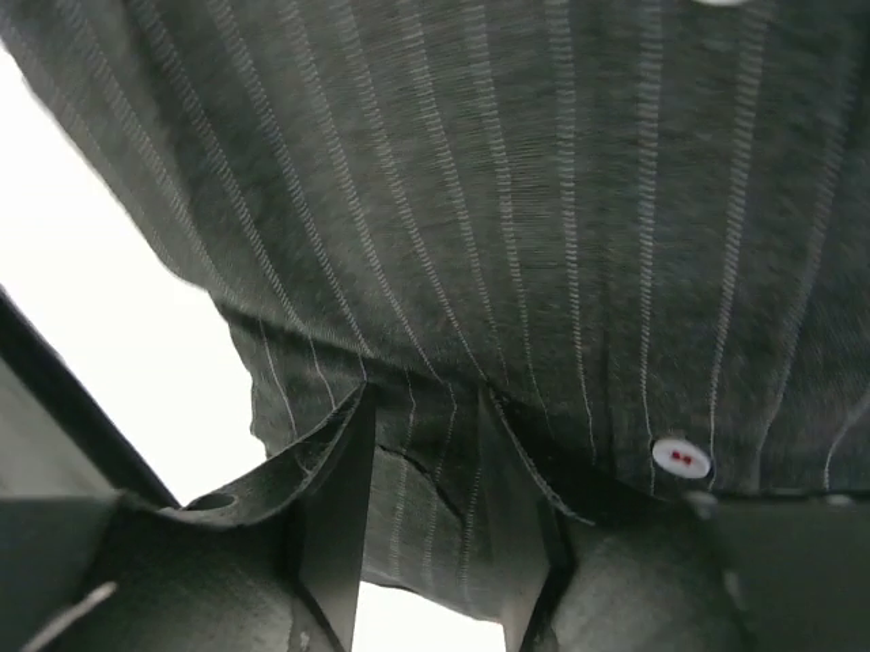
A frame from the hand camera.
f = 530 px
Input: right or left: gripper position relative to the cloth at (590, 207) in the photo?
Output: left
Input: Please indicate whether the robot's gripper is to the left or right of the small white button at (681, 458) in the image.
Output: left
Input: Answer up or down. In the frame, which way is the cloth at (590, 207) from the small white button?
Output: up
